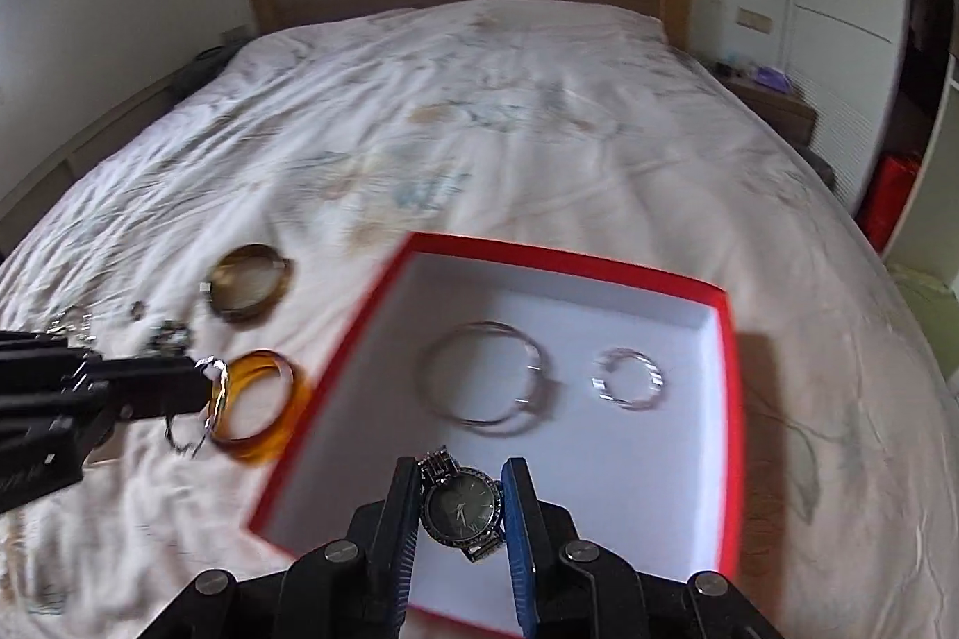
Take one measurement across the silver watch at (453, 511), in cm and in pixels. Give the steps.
True span ≈ 2.3 cm
Edge pixels: (435, 540), (481, 471)
Span in pixels = √((481 - 435)² + (540 - 471)²) = 83 px
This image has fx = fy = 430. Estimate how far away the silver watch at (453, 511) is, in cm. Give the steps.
Depth = focal length · true span / span in pixels = 430 · 2.3 / 83 = 11.9 cm
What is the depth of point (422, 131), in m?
0.473
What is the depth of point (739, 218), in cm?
29.9
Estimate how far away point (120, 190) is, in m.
0.497
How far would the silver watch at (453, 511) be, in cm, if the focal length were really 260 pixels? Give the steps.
Depth = focal length · true span / span in pixels = 260 · 2.3 / 83 = 7.2 cm
